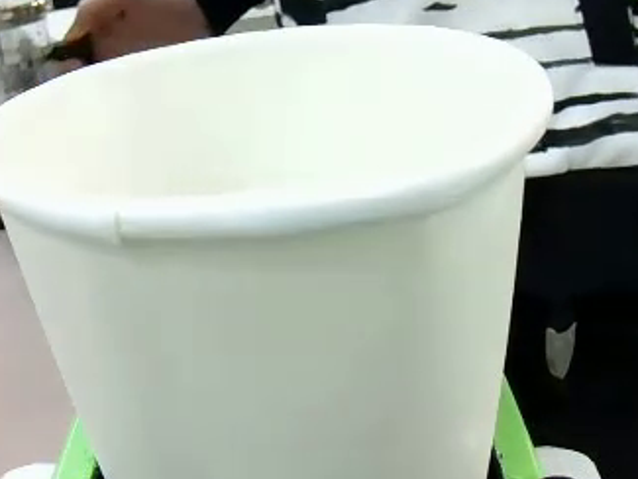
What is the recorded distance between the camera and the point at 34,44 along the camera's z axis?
46.7 cm

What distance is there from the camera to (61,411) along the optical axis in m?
0.318

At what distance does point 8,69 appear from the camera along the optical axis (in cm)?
47.2

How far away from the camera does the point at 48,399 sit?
327 mm
